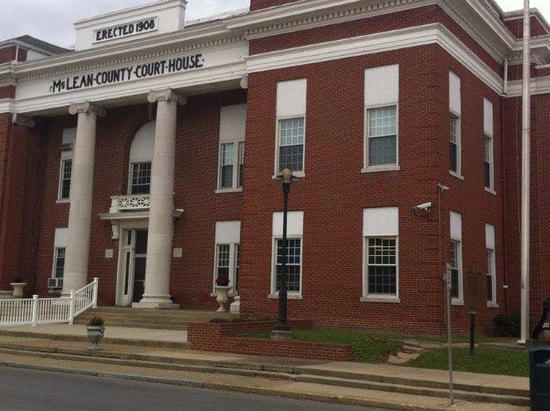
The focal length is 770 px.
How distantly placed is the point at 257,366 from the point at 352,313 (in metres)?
6.72

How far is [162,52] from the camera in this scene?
30.5m

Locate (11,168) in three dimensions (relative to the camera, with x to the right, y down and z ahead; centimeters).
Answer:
(-1192, -165, 3453)

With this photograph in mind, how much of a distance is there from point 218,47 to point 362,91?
658 cm

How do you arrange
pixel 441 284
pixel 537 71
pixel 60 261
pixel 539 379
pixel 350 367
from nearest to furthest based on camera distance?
pixel 539 379
pixel 350 367
pixel 441 284
pixel 537 71
pixel 60 261

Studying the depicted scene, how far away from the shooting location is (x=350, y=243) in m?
24.9

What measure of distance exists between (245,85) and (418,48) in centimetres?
659

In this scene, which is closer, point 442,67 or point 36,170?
point 442,67

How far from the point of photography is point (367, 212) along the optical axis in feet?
81.3

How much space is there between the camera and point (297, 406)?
14021 millimetres

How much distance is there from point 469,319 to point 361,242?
448 centimetres

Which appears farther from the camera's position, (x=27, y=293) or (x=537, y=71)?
(x=27, y=293)

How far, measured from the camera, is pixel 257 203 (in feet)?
88.3

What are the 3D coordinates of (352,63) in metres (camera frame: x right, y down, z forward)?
(2.56, -4.70, 25.57)

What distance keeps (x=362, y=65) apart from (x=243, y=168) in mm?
6131

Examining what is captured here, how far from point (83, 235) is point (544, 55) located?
19536mm

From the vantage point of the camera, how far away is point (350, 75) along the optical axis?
25.6 m

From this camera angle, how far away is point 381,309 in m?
23.9

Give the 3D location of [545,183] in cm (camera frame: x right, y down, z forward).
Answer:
(973, -81, 2839)

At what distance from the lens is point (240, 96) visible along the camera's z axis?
101 ft

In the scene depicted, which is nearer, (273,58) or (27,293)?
(273,58)

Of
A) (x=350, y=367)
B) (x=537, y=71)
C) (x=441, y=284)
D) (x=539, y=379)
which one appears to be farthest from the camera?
(x=537, y=71)

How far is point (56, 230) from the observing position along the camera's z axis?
114ft
